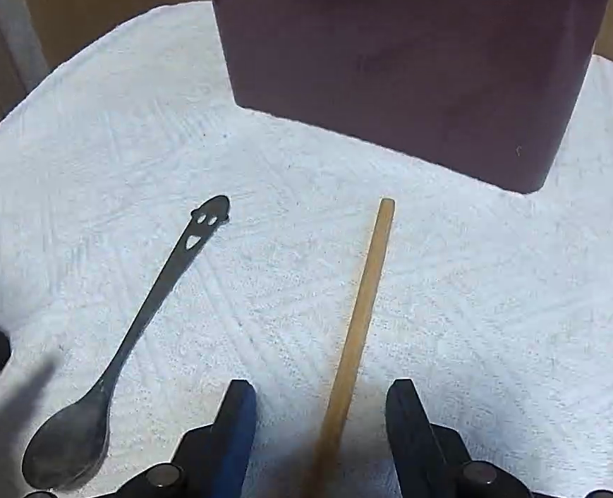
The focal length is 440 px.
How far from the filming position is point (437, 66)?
0.157 metres

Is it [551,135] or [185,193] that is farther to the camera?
[185,193]

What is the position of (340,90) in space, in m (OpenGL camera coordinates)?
(0.015, 0.075, -0.194)

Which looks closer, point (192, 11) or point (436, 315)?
point (436, 315)

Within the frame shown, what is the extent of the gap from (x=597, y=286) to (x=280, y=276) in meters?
0.125

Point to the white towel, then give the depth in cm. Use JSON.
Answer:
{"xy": [570, 330], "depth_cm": 13.2}

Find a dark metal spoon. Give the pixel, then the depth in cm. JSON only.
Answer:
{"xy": [127, 351], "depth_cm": 14.3}

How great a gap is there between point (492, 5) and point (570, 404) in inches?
5.45

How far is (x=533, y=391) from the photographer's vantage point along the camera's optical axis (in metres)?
0.120

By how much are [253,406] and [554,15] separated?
160 mm

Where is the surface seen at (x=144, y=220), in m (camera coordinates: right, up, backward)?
(-0.072, 0.013, -0.185)

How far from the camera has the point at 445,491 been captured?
0.229 ft

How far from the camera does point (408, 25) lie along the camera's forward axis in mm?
151

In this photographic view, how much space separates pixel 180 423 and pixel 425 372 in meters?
0.079

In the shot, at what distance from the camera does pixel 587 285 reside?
0.469 ft

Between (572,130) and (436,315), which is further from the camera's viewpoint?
(572,130)

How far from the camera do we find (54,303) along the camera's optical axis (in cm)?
15.9

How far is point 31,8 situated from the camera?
1.708ft

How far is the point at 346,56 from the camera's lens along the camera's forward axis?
17.8 cm

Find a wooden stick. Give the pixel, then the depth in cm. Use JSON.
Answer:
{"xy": [352, 336], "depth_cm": 14.0}

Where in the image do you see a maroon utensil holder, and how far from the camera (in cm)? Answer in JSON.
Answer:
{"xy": [394, 47], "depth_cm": 16.2}
